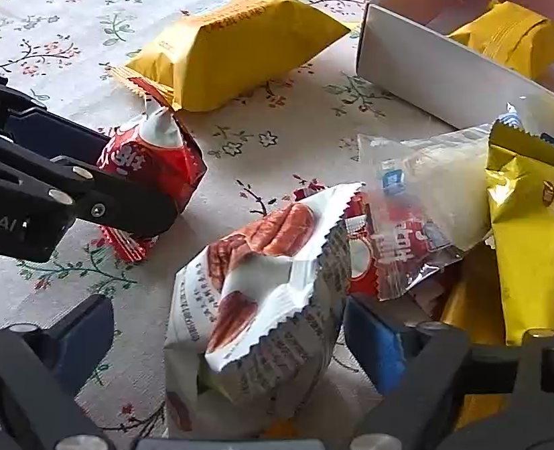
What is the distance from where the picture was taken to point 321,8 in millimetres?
340

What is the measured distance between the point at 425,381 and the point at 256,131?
0.192m

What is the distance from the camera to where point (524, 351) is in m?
0.082

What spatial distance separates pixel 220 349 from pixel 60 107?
0.202 metres

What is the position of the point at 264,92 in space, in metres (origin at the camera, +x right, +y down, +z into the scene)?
(-0.006, -0.073, 0.270)

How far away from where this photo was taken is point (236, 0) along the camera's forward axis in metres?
0.248

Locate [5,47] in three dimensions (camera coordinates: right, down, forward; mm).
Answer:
(-187, -122, 294)

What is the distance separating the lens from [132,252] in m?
0.193

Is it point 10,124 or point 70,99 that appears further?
point 70,99

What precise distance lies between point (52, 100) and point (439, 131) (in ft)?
0.714

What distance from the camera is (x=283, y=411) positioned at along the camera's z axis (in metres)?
0.130

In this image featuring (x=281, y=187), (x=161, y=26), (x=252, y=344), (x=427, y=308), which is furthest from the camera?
(x=161, y=26)

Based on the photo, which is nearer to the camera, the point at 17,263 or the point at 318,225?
the point at 318,225

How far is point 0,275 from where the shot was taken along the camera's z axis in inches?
7.22

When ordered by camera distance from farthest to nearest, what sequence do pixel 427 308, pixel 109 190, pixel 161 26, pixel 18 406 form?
pixel 161 26 → pixel 427 308 → pixel 109 190 → pixel 18 406

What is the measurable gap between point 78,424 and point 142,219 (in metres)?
0.120

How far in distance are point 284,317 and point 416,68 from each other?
181 mm

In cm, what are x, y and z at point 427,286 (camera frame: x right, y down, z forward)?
(5.7, 2.4, 18.0)

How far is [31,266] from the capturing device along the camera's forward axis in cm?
18.8

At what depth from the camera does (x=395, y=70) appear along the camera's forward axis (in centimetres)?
25.4

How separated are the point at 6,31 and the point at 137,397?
0.951 ft

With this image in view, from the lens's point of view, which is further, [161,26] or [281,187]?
[161,26]

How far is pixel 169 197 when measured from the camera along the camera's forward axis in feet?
0.597
